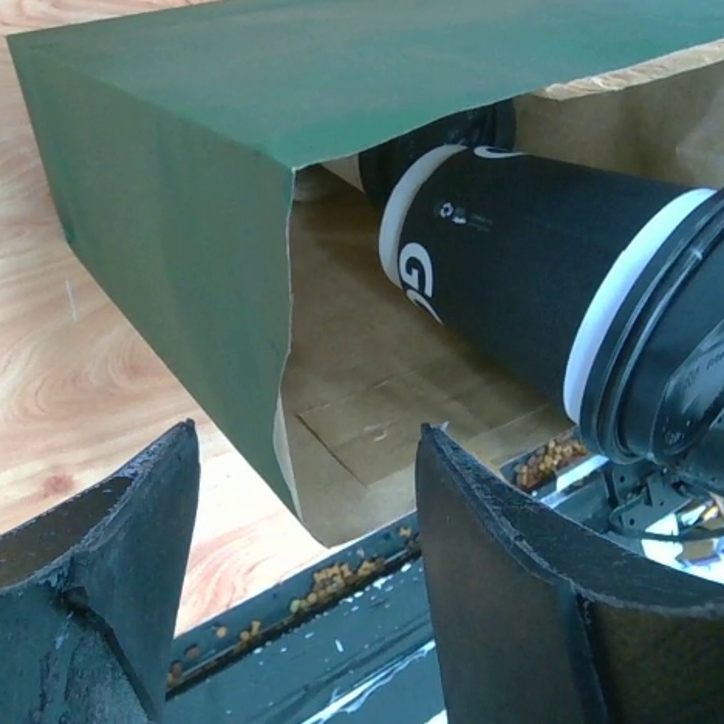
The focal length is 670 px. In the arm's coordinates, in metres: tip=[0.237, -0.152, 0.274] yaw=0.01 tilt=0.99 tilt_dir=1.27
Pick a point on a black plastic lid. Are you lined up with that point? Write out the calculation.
Black plastic lid: pixel (690, 330)
Spot straight below the gripper: (268, 430)
Offset right in the picture ≈ 0.099 m
Offset up in the picture ≈ 0.027 m
Picture right, in the arm's axes = (cos(yaw), sin(yaw)) = (cos(0.01), sin(0.01)) = (1.000, 0.010)
Picture up, in the arm's axes = (-sin(yaw), cos(yaw)) = (-0.010, 1.000)
Move = offset right × picture right + offset up × picture up = 0.099 × (1.000, 0.010) + 0.027 × (-0.010, 1.000) = (0.099, 0.028) m
Target = tip + move = (0.237, -0.152) + (0.099, 0.028) = (0.336, -0.124) m
Length of the move = √(0.099² + 0.028²) = 0.103 m
Lined up (within 0.02 m)? 0.103 ≥ 0.02, so no
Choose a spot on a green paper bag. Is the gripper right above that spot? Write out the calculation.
Green paper bag: pixel (240, 302)
Spot straight below the gripper: (268, 430)
Offset right in the picture ≈ -0.012 m
Offset up in the picture ≈ 0.031 m
Picture right, in the arm's axes = (cos(yaw), sin(yaw)) = (cos(0.01), sin(0.01)) = (1.000, 0.010)
Picture up, in the arm's axes = (-sin(yaw), cos(yaw)) = (-0.010, 1.000)
Move = offset right × picture right + offset up × picture up = -0.012 × (1.000, 0.010) + 0.031 × (-0.010, 1.000) = (-0.012, 0.031) m
Target = tip + move = (0.237, -0.152) + (-0.012, 0.031) = (0.225, -0.121) m
Length of the move = √((-0.012)² + 0.031²) = 0.033 m
Lined up (within 0.02 m)? 0.033 ≥ 0.02, so no
